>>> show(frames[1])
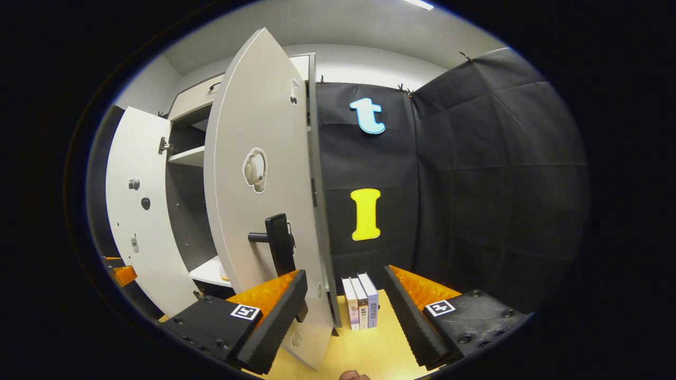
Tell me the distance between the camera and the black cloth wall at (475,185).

59.8 centimeters

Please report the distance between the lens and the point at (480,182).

56.5 centimeters

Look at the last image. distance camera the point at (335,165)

89.3 centimeters

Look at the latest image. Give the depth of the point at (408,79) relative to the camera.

102.2 centimeters

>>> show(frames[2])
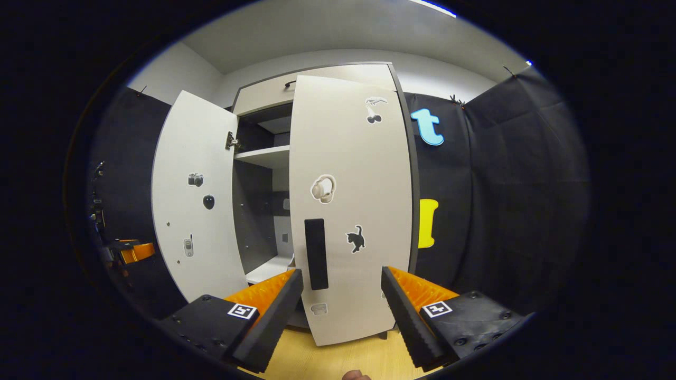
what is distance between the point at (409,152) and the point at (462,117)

103.3 centimeters

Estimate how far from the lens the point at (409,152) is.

35.7 centimeters

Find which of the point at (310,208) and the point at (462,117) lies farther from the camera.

the point at (462,117)

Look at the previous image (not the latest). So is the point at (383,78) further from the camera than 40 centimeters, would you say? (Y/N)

Y

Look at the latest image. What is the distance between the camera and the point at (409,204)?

35.3 centimeters

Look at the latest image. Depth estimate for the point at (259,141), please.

57.7 centimeters

